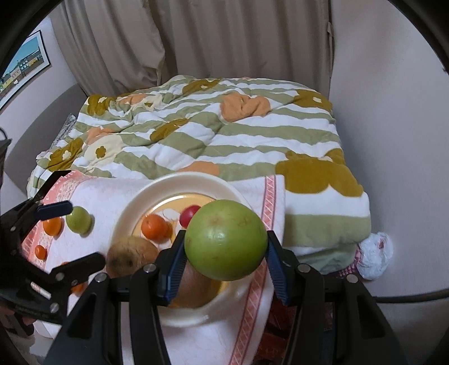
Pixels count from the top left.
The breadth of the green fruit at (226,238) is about five centimetres.
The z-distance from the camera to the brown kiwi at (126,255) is fifteen centimetres.
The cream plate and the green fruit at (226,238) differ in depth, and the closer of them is the green fruit.
